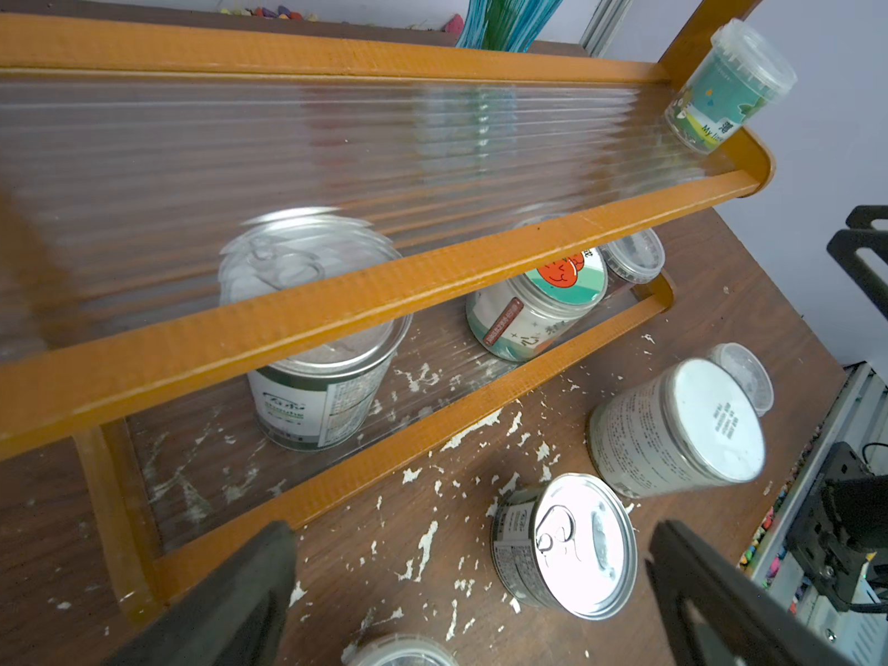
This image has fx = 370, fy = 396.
Input: Would lining up on the tin located at (565,546) mean heading right?
Output: Yep
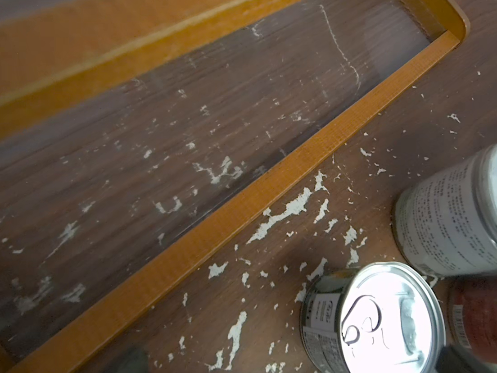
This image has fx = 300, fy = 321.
Input: Would lining up on the lid located at (391,324) mean heading right?
Output: Yep
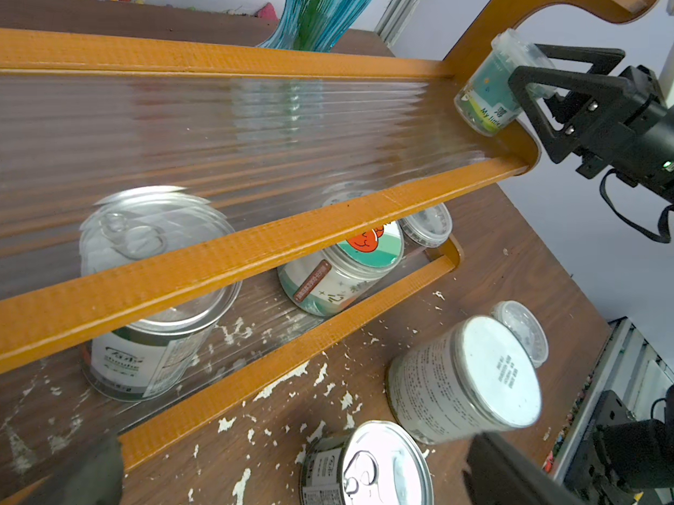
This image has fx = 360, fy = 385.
Input: Would lining up on the silver tin located at (368,494) mean heading right?
Output: Yep
